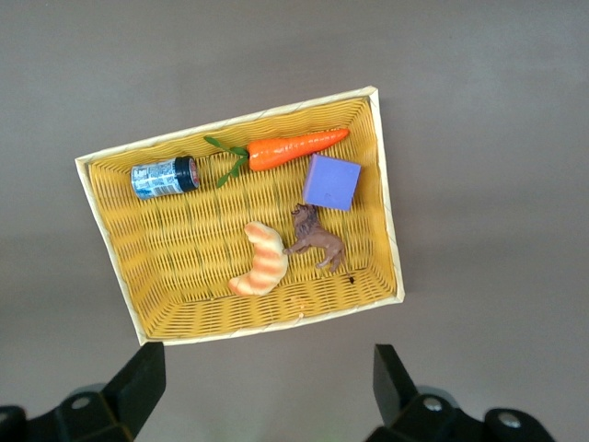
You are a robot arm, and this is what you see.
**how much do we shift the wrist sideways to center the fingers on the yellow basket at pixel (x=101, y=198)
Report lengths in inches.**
9.7 inches left

